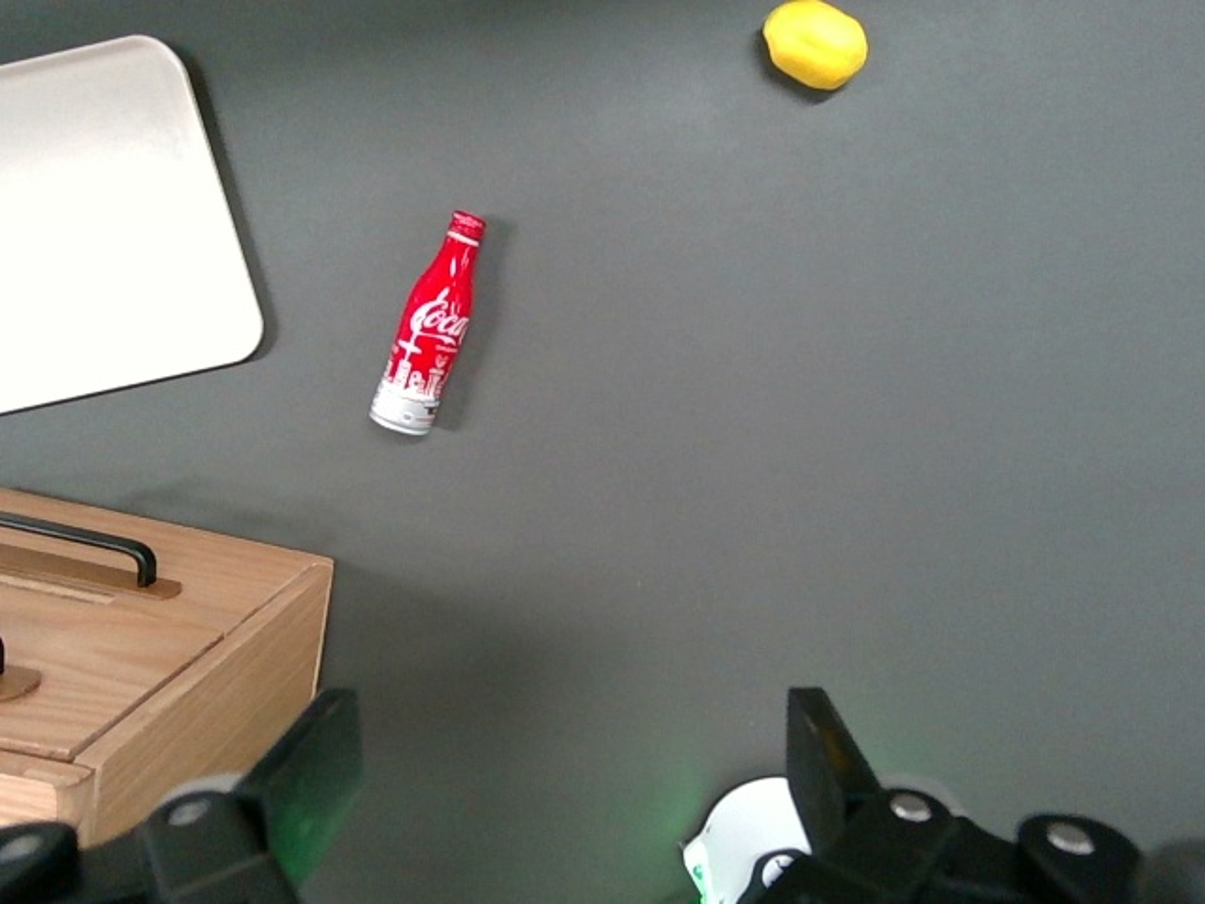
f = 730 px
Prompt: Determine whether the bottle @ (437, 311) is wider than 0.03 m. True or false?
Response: true

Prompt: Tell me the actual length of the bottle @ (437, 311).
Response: 0.188 m

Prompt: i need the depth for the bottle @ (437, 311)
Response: 0.589 m

